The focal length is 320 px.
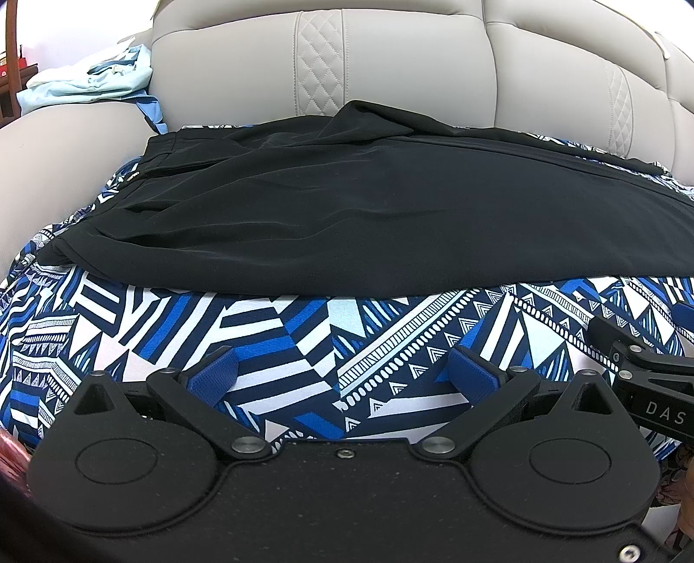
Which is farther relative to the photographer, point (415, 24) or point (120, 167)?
point (415, 24)

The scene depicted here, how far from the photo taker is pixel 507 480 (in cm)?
4.5

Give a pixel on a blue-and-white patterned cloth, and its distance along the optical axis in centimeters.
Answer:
[303,338], 15.3 centimeters

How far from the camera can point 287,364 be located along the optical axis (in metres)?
0.14

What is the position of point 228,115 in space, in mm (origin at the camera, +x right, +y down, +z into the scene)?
(-195, -266, 473)

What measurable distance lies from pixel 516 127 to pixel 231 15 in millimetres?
556

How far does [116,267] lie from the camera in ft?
0.56

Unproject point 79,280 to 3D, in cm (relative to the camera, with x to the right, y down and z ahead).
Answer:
(-19.4, 0.5, 17.8)

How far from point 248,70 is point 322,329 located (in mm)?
479

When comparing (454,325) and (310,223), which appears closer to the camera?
(454,325)

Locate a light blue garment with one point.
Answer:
(86, 82)

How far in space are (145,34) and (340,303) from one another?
799 mm

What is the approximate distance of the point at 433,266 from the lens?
0.584 ft

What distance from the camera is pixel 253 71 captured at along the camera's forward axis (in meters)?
0.44

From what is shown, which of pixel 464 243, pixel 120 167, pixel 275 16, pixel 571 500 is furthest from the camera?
pixel 275 16

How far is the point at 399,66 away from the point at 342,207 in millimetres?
377

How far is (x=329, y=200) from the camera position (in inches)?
8.63

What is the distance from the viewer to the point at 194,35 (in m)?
0.42

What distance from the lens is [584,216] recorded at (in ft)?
0.67
